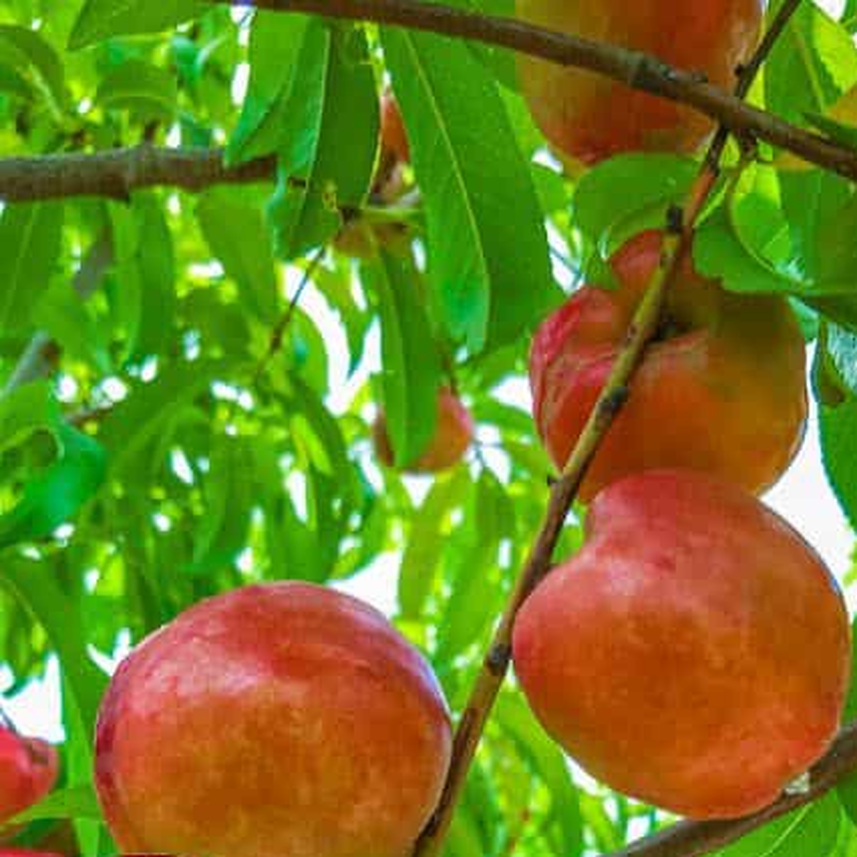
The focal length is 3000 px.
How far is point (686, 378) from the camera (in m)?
0.602
